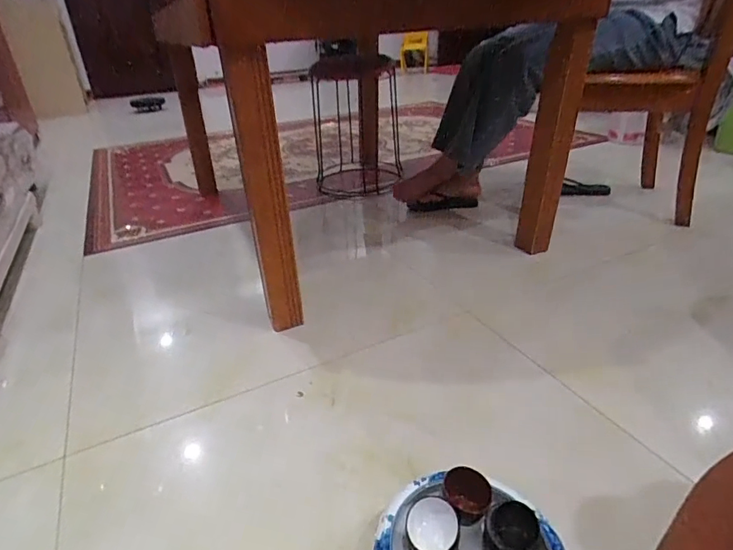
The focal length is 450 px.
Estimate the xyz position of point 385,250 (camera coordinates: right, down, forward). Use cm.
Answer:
(5.2, -6.8, 123.8)

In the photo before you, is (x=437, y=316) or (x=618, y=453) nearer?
(x=618, y=453)

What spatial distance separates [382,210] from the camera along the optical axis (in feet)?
4.593

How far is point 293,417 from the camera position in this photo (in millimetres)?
738

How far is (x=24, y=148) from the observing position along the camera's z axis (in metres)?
1.442

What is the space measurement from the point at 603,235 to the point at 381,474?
0.913 metres

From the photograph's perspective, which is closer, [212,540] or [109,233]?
[212,540]

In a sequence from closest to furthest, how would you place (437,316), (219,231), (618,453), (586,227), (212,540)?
(212,540), (618,453), (437,316), (586,227), (219,231)

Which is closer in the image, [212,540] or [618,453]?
[212,540]

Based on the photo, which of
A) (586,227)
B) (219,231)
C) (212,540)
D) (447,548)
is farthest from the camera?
(219,231)

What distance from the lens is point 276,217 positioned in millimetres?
799

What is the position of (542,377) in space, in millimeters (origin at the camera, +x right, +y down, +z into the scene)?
(319, 185, 829)

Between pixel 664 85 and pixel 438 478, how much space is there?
1082 millimetres

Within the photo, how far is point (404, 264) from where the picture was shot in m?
1.177

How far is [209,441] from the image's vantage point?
27.31 inches

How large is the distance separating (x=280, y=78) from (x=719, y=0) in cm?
210.6

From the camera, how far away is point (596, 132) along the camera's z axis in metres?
1.927

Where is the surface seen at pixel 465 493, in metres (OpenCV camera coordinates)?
(0.113, 0.252, 0.523)

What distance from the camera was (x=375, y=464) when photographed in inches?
26.93

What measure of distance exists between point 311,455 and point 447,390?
0.272m

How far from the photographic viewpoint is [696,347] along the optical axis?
2.897 feet

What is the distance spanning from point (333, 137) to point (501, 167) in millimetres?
795

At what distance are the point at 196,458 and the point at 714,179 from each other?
5.957ft
